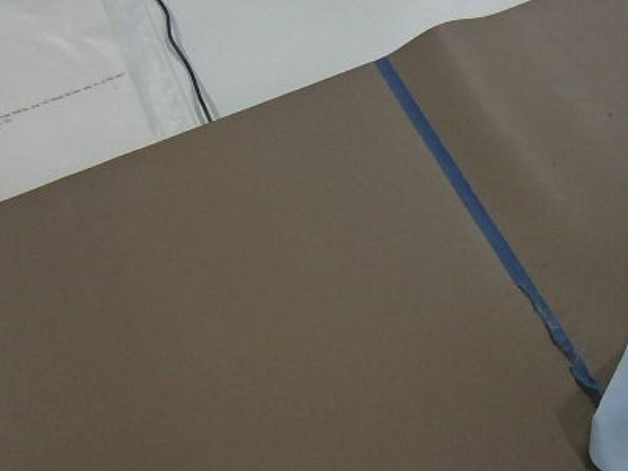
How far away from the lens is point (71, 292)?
0.46m

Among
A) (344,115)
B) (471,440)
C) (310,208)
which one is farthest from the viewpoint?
(344,115)

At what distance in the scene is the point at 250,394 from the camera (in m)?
0.42

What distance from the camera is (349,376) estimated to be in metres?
0.42

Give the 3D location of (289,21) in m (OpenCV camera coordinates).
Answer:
(-0.022, -0.200, 0.693)

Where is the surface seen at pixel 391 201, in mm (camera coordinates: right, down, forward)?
(50, -22, 470)

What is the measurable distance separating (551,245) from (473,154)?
82 mm

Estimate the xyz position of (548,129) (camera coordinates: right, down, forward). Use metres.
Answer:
(0.160, -0.073, 0.487)

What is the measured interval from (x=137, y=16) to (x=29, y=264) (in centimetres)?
32.5

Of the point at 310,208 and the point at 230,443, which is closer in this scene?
the point at 230,443

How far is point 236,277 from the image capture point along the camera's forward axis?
0.45 m

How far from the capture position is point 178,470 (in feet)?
1.32

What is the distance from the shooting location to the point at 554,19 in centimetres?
53.3

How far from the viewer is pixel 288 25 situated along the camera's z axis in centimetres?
69.0

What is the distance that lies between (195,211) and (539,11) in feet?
0.96

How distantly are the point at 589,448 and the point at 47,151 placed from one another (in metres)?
0.48

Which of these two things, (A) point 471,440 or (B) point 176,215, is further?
(B) point 176,215

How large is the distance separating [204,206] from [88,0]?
13.51 inches

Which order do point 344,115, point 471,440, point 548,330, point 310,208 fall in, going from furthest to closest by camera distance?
point 344,115 → point 310,208 → point 548,330 → point 471,440

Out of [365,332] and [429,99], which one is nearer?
[365,332]

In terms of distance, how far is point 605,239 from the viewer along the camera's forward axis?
44.5 cm

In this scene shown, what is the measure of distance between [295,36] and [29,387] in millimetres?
397

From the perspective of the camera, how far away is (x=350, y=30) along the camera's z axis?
2.243 feet
